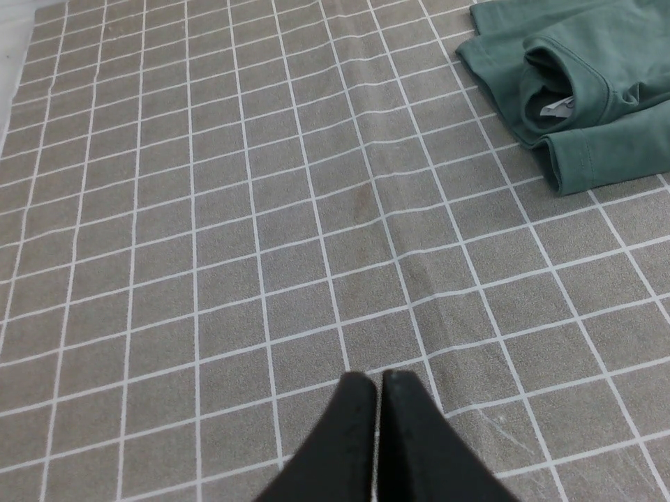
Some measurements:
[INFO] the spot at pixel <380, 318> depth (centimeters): 40.1
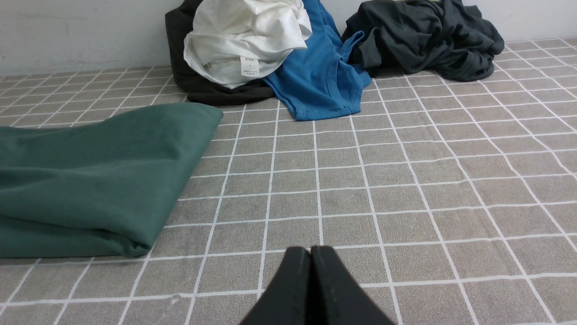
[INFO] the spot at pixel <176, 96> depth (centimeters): 61.7
